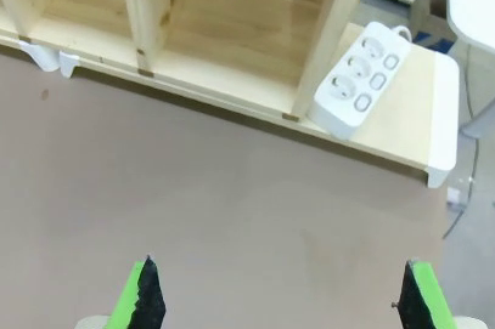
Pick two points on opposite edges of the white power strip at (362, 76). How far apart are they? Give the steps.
Physical span ≈ 6.9 cm
Endpoints: (340, 61), (383, 91)
Span in the image = √((383 - 340)² + (91 - 61)²) = 52 px
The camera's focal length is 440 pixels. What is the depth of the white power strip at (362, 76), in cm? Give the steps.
Depth = focal length × physical span / span in the image = 440 × 6.9 / 52 = 58.4 cm
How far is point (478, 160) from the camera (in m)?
1.737
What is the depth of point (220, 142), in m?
0.581
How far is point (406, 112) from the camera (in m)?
0.584
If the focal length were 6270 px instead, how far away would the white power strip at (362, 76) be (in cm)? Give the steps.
Depth = focal length × physical span / span in the image = 6270 × 6.9 / 52 = 832.0 cm
